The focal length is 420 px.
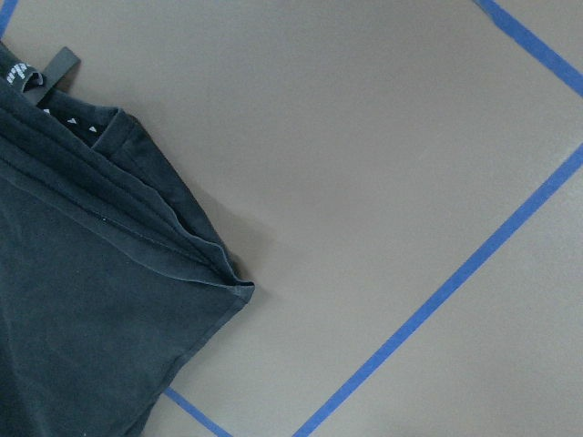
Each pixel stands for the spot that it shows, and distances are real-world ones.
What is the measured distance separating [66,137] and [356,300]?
259 millimetres

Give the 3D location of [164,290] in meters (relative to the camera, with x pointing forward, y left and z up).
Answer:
(0.339, 0.103, -0.059)

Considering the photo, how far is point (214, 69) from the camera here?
0.306 metres

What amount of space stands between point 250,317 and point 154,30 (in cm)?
23.1

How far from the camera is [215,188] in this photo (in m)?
0.326

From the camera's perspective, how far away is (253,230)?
0.328 meters

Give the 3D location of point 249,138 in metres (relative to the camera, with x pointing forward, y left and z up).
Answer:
(0.313, 0.032, 0.058)

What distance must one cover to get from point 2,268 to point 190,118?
0.743 ft

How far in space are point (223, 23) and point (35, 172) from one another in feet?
0.640

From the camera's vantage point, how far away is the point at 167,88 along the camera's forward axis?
0.315 metres

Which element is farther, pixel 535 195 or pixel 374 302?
pixel 374 302

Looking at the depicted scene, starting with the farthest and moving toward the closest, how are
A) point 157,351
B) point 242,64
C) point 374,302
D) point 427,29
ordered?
1. point 157,351
2. point 374,302
3. point 242,64
4. point 427,29

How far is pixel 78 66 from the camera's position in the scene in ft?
1.059

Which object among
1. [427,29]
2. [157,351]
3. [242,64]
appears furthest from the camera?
[157,351]

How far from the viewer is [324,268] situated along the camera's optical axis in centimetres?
32.5

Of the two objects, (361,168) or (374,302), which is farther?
(374,302)

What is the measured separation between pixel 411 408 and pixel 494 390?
0.065 metres

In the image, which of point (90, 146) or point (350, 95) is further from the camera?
point (90, 146)

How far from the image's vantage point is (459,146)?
289 mm

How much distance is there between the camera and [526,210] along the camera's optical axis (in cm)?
29.1

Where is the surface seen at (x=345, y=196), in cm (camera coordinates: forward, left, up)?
(31.0, -3.9, 1.5)

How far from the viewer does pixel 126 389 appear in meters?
0.363

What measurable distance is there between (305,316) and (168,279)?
0.114m
